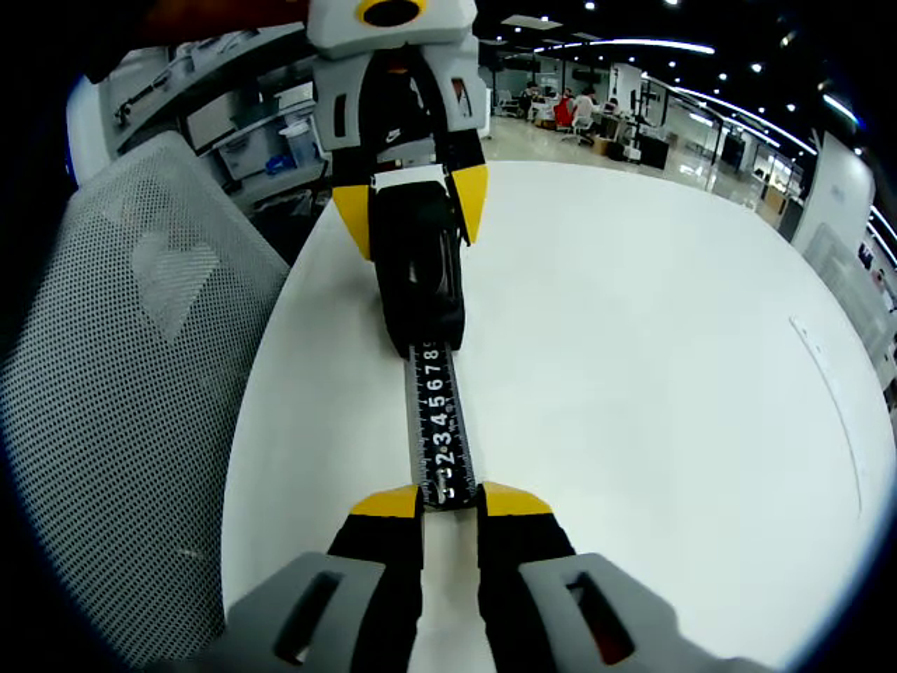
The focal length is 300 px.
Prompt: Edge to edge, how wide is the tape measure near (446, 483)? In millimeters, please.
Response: 22 millimeters.

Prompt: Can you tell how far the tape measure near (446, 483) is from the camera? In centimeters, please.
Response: 11.3 centimeters.

